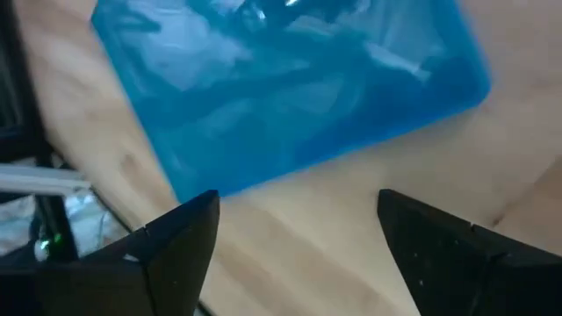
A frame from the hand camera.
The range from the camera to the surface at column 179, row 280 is 0.072 m.
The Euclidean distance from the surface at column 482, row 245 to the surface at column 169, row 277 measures 0.072 m.
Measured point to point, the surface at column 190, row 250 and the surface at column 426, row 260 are 0.066 m apart.
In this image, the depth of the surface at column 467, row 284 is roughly 0.065 m.
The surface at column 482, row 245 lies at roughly 0.063 m from the camera.
